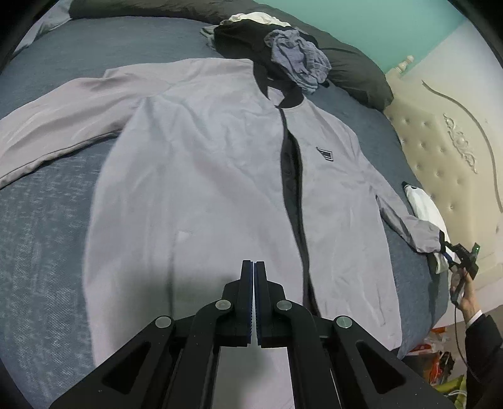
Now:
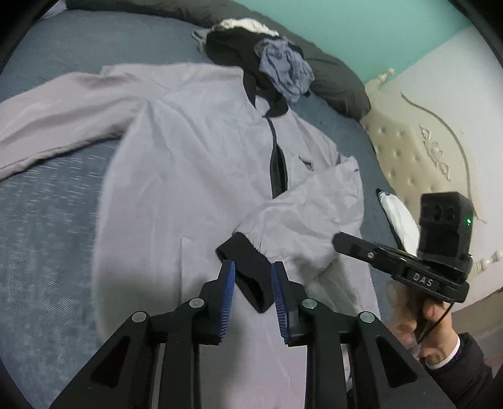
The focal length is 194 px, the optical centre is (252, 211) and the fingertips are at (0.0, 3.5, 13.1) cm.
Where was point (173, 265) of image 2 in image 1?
[166, 257]
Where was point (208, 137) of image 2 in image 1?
[211, 128]
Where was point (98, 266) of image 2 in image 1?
[90, 258]
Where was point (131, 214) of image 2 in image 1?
[124, 207]
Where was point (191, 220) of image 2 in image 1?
[189, 212]
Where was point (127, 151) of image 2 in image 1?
[123, 147]
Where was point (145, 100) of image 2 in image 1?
[145, 97]
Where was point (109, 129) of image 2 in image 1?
[110, 127]
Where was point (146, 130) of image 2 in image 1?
[144, 125]
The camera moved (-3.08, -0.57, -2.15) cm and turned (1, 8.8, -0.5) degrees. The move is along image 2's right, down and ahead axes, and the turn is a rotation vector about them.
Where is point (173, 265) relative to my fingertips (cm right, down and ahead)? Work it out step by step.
Match in image 1: (166, 257)
Lens distortion: small
Without the rotation = (166, 257) rotated by (-1, -8.8, 0.5) degrees = (126, 264)
Parallax in x = 126 - 173 = -47 px
Pixels from centre = 126 - 252 = -126 px
Depth = (focal length * move right - pixels from centre * move ahead) / parallax = (194 * (-3.08) - (-126) * (-2.15)) / (-47) = (-597.52 - 270.9) / (-47) = -868.42 / (-47) = 18.5 cm
Right of the camera ~ -8.3 cm
Down from the camera ~ 5.6 cm
Offset = (right, down, depth) - fingertips = (-8.3, 5.6, 18.5) - (0.0, 3.5, 13.1) = (-8.3, 2.1, 5.4) cm
Between the fingers? no
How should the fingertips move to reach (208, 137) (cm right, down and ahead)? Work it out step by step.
Match in image 1: (211, 128)
Lens distortion: small
Without the rotation = (211, 128) rotated by (-1, -8.8, 0.5) degrees = (180, 128)
Parallax in x = 180 - 208 = -28 px
Pixels from centre = 180 - 252 = -72 px
Depth = (focal length * move right - pixels from centre * move ahead) / parallax = (194 * (-3.08) - (-72) * (-2.15)) / (-28) = (-597.52 - 154.8) / (-28) = -752.32 / (-28) = 26.9 cm
Right of the camera ~ -6.6 cm
Down from the camera ~ -11.1 cm
Offset = (right, down, depth) - fingertips = (-6.6, -11.1, 26.9) - (0.0, 3.5, 13.1) = (-6.6, -14.6, 13.8) cm
Between the fingers? no
